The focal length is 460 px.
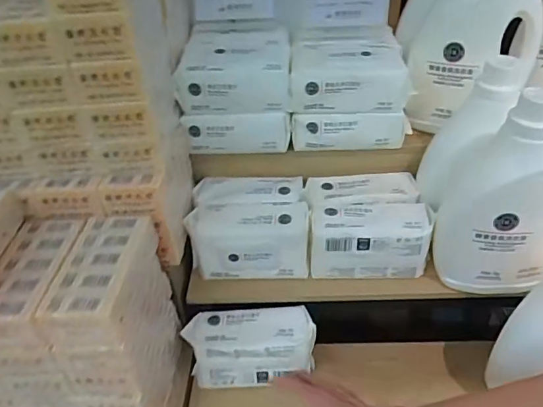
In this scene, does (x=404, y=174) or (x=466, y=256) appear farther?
(x=404, y=174)

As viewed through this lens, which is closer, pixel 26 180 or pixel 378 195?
pixel 26 180

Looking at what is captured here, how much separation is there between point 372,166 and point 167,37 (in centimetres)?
41.5

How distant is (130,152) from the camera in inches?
24.50

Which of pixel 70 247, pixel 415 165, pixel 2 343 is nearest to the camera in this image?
pixel 2 343

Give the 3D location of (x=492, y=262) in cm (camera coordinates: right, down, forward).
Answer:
(32.4, 8.6, 66.9)

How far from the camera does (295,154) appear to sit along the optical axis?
0.797m

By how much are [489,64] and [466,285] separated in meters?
0.329

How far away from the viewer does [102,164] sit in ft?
2.083

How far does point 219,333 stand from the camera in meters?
0.717

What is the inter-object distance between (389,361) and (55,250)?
1.798 feet

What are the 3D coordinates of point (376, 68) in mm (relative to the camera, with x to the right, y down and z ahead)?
(166, -214, 721)

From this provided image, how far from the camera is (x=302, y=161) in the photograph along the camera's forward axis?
81.1cm

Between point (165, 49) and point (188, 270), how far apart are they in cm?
36.0

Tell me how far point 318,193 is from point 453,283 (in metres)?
0.255

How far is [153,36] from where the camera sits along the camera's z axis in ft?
2.307

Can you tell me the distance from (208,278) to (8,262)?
0.300 meters

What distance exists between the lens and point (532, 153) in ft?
1.901

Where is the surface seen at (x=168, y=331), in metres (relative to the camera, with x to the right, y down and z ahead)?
(-0.159, 0.198, 0.705)

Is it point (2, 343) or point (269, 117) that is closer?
point (2, 343)

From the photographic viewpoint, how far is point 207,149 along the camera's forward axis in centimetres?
79.4

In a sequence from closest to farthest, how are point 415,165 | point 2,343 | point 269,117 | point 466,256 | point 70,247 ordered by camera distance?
point 2,343 < point 70,247 < point 466,256 < point 269,117 < point 415,165

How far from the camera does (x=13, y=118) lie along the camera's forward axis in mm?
599
